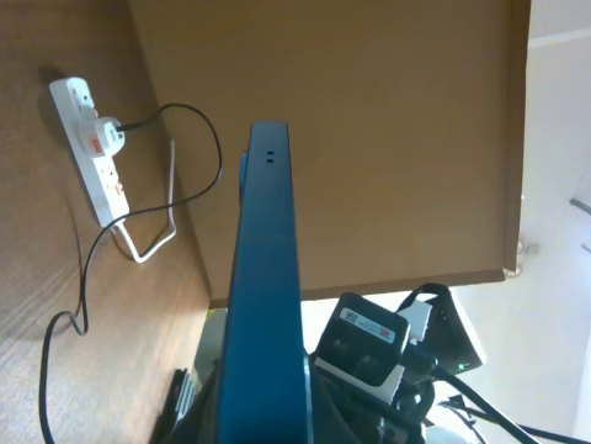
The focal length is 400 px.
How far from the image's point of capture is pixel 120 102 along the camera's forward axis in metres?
0.695

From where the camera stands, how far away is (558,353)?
3178 mm

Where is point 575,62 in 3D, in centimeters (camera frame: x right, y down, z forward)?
(163.6, -93.3, 240.5)

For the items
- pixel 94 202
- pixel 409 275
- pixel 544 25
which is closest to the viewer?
pixel 94 202

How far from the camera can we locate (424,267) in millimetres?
1039

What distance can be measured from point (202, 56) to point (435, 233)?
685 mm

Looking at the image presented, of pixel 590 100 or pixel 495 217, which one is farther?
pixel 590 100

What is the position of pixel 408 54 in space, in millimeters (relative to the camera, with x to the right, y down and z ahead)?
(235, -349, 847)

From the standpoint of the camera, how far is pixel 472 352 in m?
0.288

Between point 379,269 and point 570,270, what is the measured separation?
2.557 meters

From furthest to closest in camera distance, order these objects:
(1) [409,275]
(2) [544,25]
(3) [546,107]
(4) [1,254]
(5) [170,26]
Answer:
(3) [546,107] > (2) [544,25] > (1) [409,275] > (5) [170,26] > (4) [1,254]

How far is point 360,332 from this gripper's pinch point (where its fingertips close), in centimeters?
13.3

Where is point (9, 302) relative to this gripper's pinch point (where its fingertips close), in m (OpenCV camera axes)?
(-0.272, 0.044, 0.276)

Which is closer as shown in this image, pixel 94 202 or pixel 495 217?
pixel 94 202

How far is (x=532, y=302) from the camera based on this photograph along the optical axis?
3.032 meters

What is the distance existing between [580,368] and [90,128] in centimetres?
387.9

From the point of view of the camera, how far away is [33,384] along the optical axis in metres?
0.387

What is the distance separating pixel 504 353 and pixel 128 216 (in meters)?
3.373

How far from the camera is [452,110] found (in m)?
0.886

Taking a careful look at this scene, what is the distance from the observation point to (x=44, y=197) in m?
0.450

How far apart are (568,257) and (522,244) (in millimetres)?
331

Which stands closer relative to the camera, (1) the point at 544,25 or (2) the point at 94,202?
(2) the point at 94,202

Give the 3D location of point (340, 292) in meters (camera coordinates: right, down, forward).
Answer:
(0.117, 0.186, 1.060)

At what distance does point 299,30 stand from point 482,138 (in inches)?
18.29

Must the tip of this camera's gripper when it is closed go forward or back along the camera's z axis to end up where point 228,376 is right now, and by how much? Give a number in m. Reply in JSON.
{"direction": "back", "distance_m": 0.031}

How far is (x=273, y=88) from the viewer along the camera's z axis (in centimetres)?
87.8

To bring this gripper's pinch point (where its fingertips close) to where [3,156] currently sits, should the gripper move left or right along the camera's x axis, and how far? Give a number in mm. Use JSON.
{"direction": "left", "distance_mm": 296}
